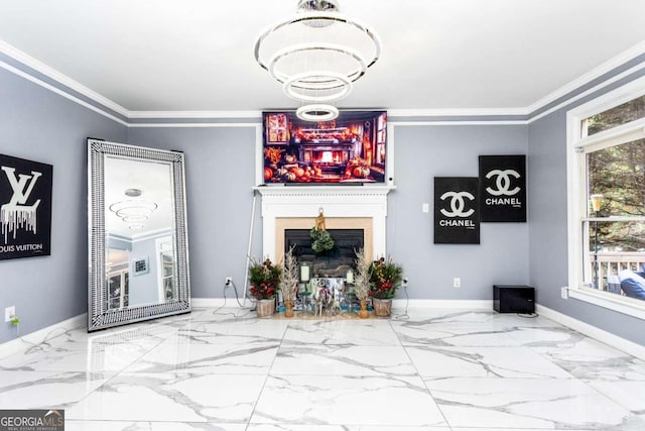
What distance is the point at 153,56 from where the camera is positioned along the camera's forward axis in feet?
10.7

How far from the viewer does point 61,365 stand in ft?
9.20

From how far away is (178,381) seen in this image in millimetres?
2533

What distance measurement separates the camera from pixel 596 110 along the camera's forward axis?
3.58 metres

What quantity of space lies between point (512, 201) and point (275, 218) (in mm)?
3076

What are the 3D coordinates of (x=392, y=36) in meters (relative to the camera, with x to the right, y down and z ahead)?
(0.57, -1.46, 2.95)

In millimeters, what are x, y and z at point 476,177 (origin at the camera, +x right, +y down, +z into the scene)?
(2001, -499, 4684)

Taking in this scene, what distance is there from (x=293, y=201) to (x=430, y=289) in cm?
212

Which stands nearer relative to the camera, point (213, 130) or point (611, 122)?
point (611, 122)

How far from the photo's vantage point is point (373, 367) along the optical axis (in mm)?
2758

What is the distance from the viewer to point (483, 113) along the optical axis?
469cm

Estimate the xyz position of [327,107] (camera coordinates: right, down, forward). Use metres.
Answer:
(0.04, -0.87, 2.92)

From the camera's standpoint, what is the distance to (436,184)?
4664 millimetres

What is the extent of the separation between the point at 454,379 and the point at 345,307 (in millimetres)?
2167

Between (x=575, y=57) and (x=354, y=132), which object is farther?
(x=354, y=132)

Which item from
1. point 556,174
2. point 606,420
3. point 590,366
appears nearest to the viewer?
point 606,420

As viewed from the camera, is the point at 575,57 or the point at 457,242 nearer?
the point at 575,57

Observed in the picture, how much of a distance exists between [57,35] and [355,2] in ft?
7.88

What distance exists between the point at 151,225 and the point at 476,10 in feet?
12.7

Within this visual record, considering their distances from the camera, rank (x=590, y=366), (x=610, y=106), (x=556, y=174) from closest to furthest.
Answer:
(x=590, y=366) → (x=610, y=106) → (x=556, y=174)

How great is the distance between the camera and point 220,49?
317cm

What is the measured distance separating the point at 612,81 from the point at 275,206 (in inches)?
148

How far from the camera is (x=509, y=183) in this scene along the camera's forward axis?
4648mm
